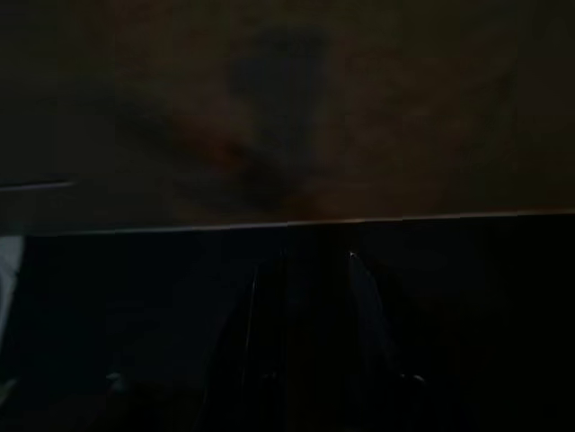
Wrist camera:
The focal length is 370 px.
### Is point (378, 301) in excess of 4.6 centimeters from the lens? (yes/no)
yes

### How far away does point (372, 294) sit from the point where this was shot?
8.8 centimeters

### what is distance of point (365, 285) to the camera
8.9 centimeters

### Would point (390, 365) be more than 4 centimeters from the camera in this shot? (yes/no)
yes

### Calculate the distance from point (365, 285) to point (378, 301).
0.5 centimeters

